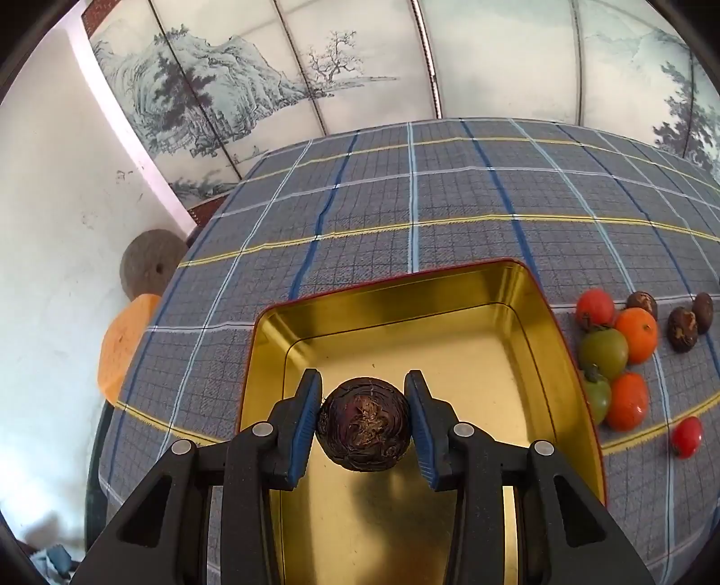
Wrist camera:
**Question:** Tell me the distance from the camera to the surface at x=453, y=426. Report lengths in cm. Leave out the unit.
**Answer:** 7.7

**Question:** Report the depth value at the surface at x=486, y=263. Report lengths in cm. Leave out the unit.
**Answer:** 15.5

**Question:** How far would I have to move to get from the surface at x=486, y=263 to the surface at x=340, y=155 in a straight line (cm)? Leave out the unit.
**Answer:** 36.0

